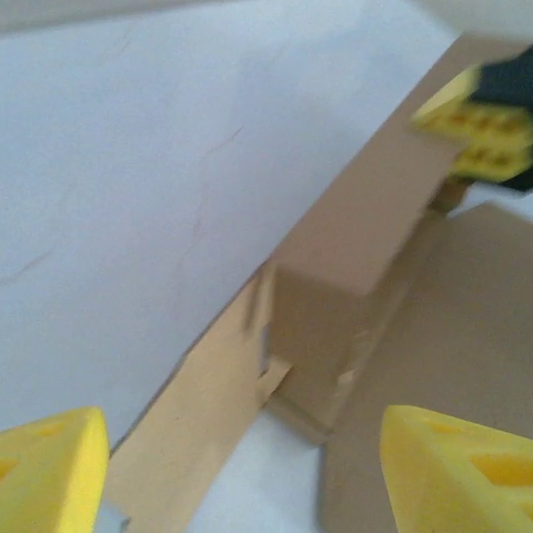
Check the distance from my fingertips to the box at 474,297. [centimetres] Round it. Number only. 37
